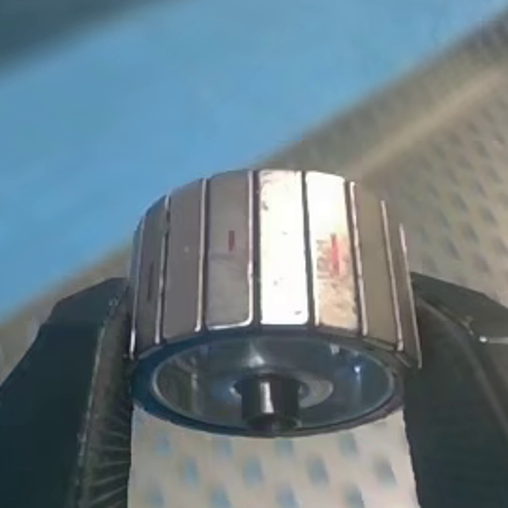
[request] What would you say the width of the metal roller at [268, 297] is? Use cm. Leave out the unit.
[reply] 3.6
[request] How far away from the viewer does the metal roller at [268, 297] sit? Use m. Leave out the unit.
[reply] 0.087
